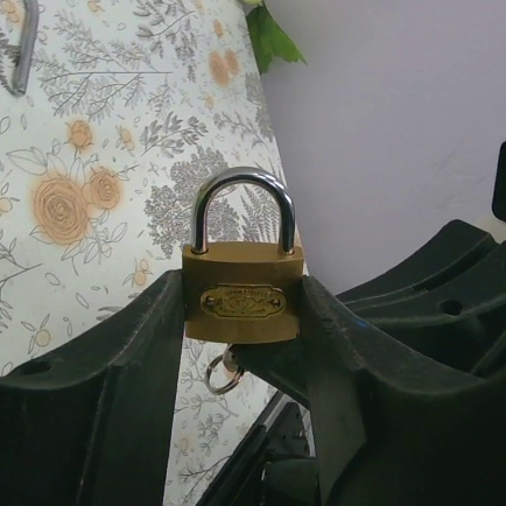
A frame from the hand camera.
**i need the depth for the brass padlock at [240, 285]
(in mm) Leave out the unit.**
137

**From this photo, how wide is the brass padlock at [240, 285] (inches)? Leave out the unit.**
1.4

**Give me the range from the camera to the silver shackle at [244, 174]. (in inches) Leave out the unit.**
5.4

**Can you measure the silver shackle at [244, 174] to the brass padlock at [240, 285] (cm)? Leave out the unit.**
3.3

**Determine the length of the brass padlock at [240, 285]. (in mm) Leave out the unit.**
54

